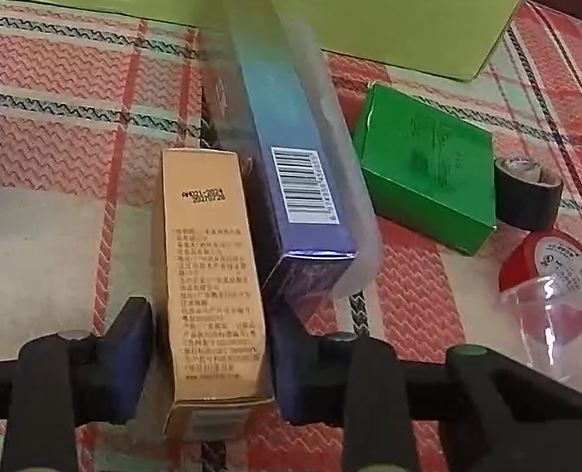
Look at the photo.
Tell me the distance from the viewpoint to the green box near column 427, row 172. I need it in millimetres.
Estimated at 226 millimetres.

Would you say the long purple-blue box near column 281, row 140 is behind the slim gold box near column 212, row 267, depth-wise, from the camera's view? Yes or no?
Yes

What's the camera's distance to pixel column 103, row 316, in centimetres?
Looks like 16.7 centimetres.

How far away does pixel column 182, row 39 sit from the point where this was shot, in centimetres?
Somewhere near 25.5 centimetres.

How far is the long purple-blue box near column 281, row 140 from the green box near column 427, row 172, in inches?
2.9 inches

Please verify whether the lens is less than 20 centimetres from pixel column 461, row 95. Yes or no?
No

